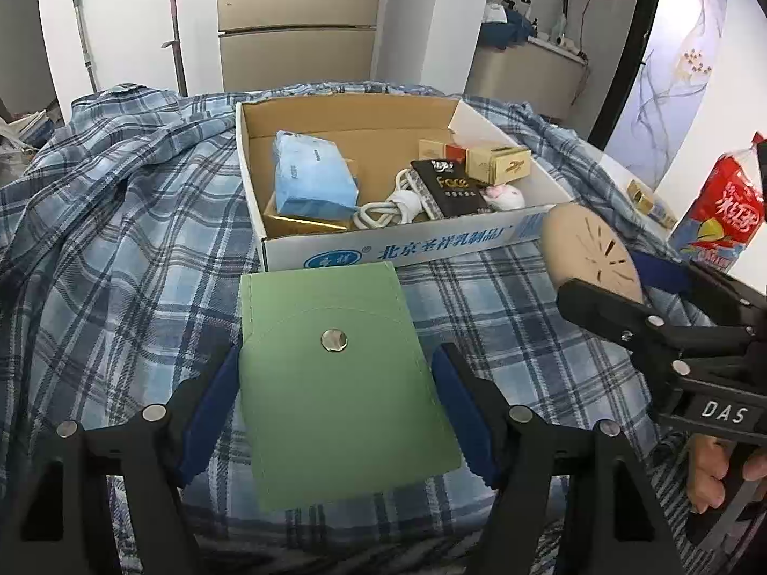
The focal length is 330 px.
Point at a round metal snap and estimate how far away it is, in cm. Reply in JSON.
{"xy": [333, 340], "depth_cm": 12.2}
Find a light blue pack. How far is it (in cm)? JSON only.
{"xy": [315, 184], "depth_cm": 17.0}
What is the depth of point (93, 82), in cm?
109.3
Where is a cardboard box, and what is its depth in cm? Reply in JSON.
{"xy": [378, 131], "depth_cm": 32.1}
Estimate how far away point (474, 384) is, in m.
0.09
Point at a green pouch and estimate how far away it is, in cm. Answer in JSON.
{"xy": [351, 422], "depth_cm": 10.2}
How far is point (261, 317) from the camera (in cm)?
12.5
